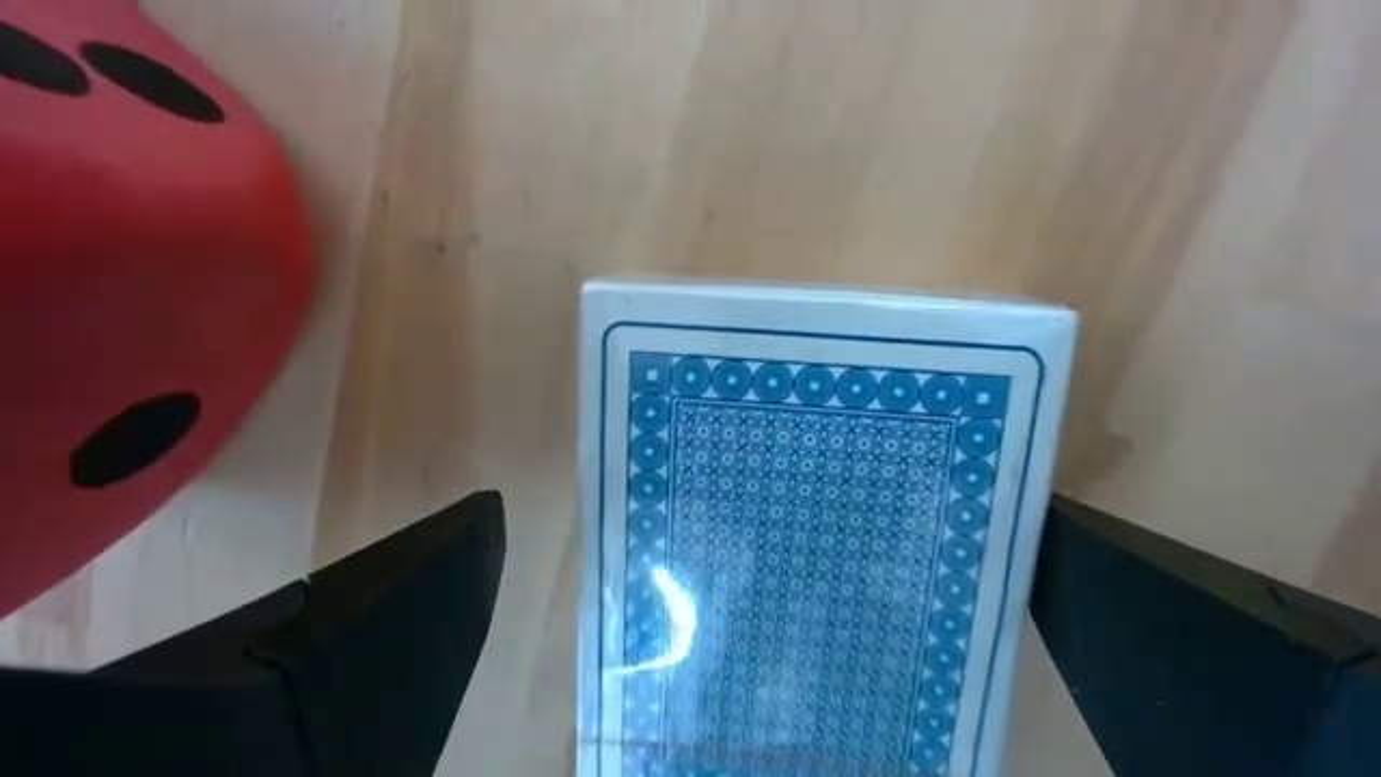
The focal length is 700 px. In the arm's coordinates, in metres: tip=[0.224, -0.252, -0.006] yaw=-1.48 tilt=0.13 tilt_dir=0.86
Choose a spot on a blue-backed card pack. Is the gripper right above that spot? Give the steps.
Blue-backed card pack: at (812, 538)
Spot straight below the gripper: (761, 517)
Error right in the picture ≈ 0.007 m
Error up in the picture ≈ 0.002 m
Picture right, in the arm's axes = (cos(yaw), sin(yaw)) = (cos(-1.48), sin(-1.48)) = (0.091, -0.996)
Picture up, in the arm's axes = (-sin(yaw), cos(yaw)) = (0.996, 0.091)
Move = error right * picture right + error up * picture up = 0.007 * (0.091, -0.996) + 0.002 * (0.996, 0.091) = (0.003, -0.007) m
Target = tip + move = (0.224, -0.252) + (0.003, -0.007) = (0.227, -0.259) m
Length of the move = sqrt(0.003^2 + (-0.007)^2) = 0.008 m
Lined up (within 0.02 m)? 0.008 < 0.02, so yes
